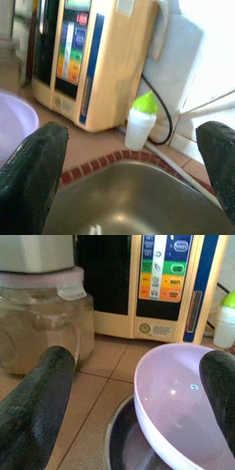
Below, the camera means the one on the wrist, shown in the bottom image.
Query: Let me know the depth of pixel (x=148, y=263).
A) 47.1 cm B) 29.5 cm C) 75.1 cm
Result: B
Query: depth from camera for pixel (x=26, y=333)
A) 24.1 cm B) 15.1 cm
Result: A
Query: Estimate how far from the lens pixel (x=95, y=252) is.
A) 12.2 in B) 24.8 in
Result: A
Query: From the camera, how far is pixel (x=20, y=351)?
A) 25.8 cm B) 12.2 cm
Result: A
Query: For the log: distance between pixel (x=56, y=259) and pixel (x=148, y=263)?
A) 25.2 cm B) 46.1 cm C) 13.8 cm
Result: C
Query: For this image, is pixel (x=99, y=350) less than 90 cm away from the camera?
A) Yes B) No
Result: A
